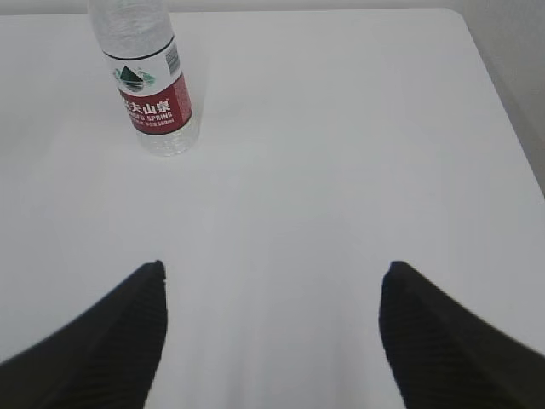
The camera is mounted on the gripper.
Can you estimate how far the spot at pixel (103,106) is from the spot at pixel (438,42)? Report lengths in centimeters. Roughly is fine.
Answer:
44 cm
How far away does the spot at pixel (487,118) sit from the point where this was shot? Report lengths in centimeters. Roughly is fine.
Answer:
47 cm
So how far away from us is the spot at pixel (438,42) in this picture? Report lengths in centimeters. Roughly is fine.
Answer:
56 cm
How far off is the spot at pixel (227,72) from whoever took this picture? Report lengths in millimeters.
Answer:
534 mm
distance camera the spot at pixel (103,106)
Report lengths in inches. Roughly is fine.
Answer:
20 in
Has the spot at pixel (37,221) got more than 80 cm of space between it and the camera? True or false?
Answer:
false
